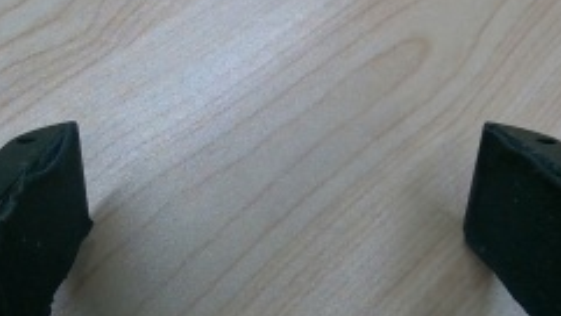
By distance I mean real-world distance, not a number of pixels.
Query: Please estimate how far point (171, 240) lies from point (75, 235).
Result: 0.019 meters.
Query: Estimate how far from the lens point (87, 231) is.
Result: 0.099 meters.
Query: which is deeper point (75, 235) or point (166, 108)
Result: Point (166, 108).
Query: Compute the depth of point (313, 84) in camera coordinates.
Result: 0.118 meters.
